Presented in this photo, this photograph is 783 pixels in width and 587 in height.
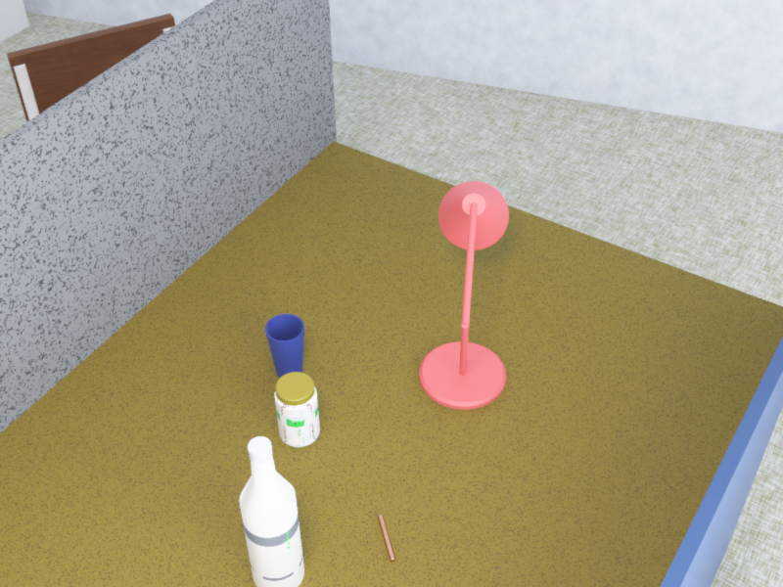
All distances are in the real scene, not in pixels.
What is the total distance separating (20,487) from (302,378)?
1.581 feet

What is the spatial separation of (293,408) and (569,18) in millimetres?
2476

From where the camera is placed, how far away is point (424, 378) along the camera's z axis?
5.860ft

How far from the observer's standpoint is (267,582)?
148.4cm

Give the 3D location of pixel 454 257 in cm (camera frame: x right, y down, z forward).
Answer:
(12.4, -7.0, 203.9)

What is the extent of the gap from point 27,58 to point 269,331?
120.7 cm

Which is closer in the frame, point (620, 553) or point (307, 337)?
point (620, 553)

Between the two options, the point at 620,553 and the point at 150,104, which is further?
the point at 150,104

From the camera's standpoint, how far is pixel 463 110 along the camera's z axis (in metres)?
3.839

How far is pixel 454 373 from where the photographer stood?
70.62 inches

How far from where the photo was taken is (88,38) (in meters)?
2.574

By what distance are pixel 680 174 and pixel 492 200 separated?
1931 millimetres

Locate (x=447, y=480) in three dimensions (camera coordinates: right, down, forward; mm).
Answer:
(90, 299, 1651)

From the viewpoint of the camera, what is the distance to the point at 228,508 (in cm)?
161.6

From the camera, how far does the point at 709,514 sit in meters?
1.295

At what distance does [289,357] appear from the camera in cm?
175.8

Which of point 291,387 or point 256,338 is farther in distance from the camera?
point 256,338

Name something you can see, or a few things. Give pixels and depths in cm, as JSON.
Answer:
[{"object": "cup", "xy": [286, 342], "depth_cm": 172.7}]
